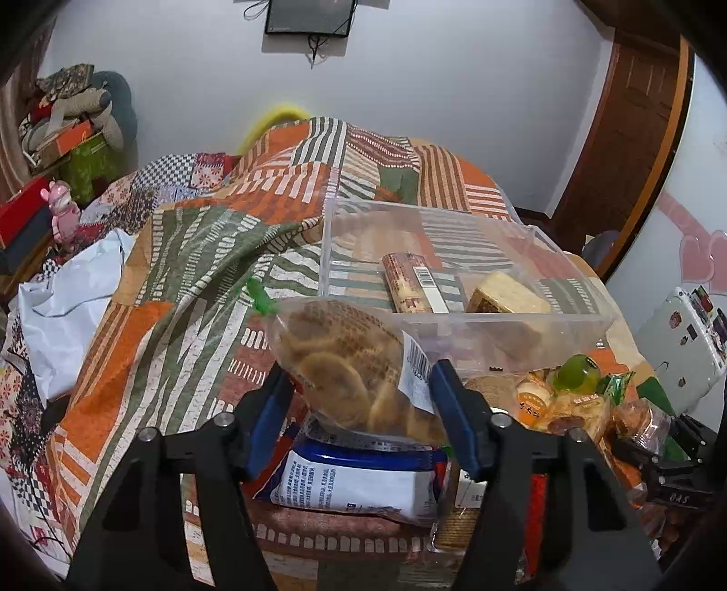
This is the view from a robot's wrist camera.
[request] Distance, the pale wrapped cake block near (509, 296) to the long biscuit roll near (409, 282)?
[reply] 9.4 cm
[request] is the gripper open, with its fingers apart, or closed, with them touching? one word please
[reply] open
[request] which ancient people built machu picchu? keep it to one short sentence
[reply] the inca built machu picchu in the 15th century.
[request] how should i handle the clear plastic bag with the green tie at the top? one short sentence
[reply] hold it gently so the food inside doesn't get crushed.
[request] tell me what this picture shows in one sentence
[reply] a black gripper with blue pads is reaching over a bed with a patterned cover, where packaged foods lie around and inside a clear plastic bin.
